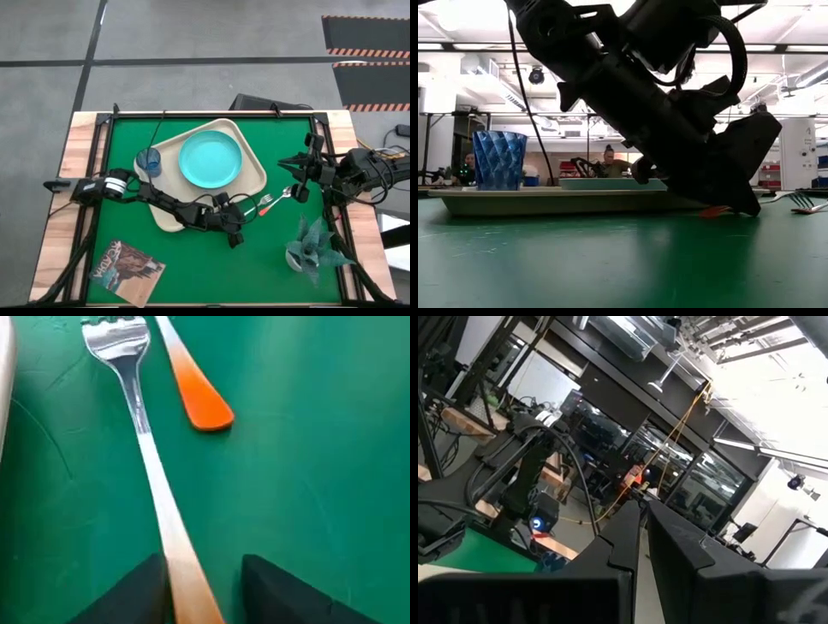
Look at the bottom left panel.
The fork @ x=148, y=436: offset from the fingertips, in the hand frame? left 2.0 centimetres, up 3.2 centimetres and forward 4.7 centimetres
